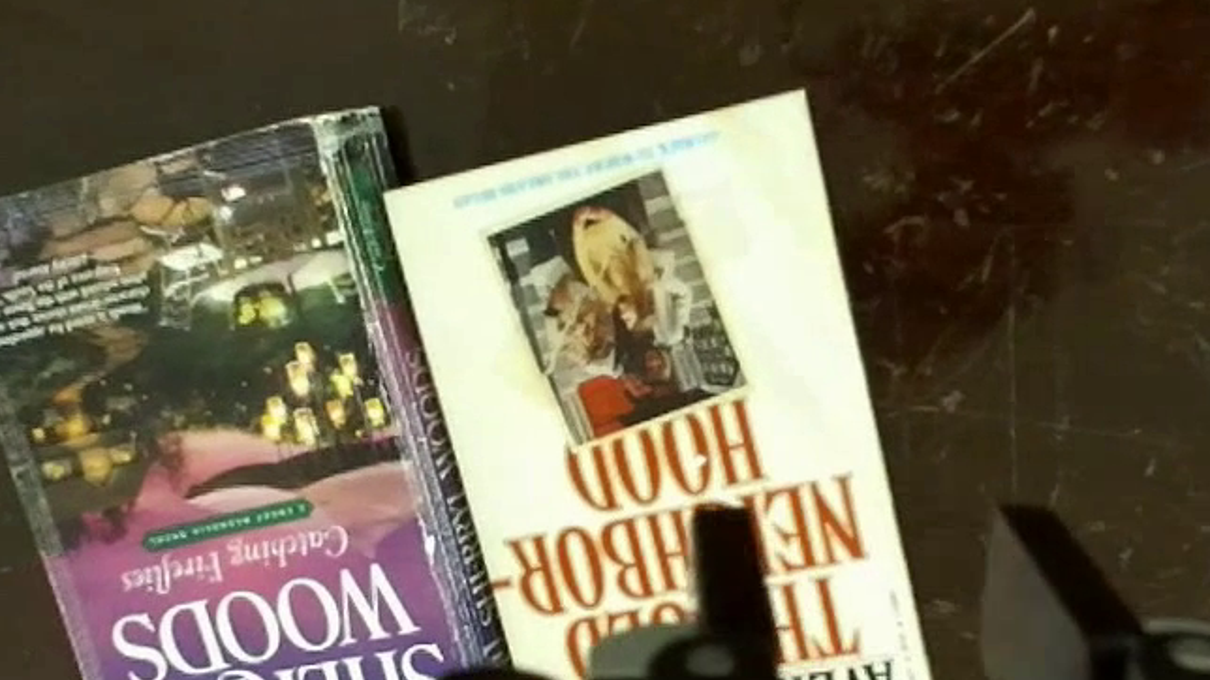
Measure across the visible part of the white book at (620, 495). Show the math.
True size ≈ 11.1 cm
Edges: (478, 529), (879, 435)
Size in the image = √((879 − 478)² + (529 − 435)²) = 412 px
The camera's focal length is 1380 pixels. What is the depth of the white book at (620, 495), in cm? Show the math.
Distance = focal length × true size ÷ size in the image = 1380 × 11.1 ÷ 412 = 37.2 cm
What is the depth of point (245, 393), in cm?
38.5
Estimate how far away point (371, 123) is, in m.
0.357
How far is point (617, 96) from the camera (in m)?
0.342
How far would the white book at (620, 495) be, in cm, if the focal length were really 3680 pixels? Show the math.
Distance = focal length × true size ÷ size in the image = 3680 × 11.1 ÷ 412 = 99.1 cm
